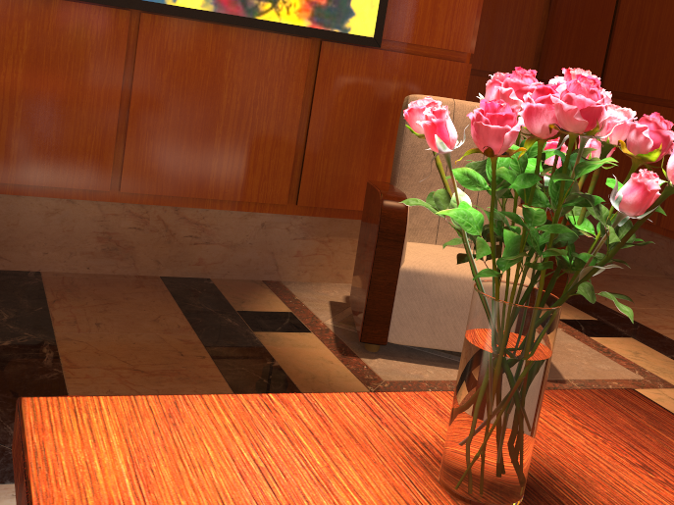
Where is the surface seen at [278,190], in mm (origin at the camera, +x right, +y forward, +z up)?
(-265, 3897, 279)

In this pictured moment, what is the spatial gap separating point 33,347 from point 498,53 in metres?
4.75

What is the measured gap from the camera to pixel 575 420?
1559 mm

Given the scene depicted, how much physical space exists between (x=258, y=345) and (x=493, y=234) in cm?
211

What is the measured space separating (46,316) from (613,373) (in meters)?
2.20

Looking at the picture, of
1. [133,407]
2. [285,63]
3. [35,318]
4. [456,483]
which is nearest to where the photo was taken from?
[456,483]

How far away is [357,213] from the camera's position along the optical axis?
13.5ft

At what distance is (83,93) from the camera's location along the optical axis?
346cm

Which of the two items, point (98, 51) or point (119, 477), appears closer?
point (119, 477)

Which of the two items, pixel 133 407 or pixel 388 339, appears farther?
pixel 388 339

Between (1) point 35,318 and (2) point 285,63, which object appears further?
(2) point 285,63

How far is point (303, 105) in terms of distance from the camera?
3851mm

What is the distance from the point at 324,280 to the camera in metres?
4.15

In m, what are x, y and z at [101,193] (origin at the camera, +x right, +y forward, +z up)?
(-0.99, 3.62, 0.25)

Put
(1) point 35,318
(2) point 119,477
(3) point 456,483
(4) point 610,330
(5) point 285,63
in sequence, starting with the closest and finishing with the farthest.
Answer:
(2) point 119,477 → (3) point 456,483 → (1) point 35,318 → (5) point 285,63 → (4) point 610,330

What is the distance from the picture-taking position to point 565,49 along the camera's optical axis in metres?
6.49

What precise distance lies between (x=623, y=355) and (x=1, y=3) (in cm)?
293

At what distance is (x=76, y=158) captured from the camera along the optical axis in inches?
139

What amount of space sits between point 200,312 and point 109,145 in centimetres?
79

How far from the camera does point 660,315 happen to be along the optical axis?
457 cm

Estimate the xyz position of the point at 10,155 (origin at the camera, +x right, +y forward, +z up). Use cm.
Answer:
(-130, 342, 39)

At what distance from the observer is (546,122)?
1019mm

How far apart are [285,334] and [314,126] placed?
3.37 ft
